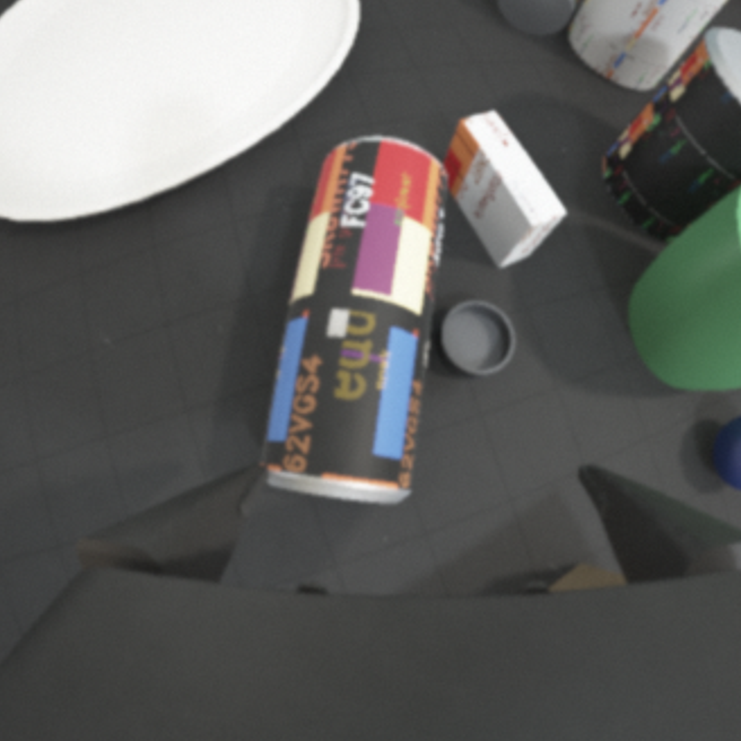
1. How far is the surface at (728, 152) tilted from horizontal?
90 degrees
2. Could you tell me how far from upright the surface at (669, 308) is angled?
5 degrees
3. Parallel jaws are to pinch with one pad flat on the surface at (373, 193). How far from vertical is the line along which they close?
7 degrees
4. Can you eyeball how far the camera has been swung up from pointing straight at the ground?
13 degrees
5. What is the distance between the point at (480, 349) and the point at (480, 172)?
7.8 centimetres
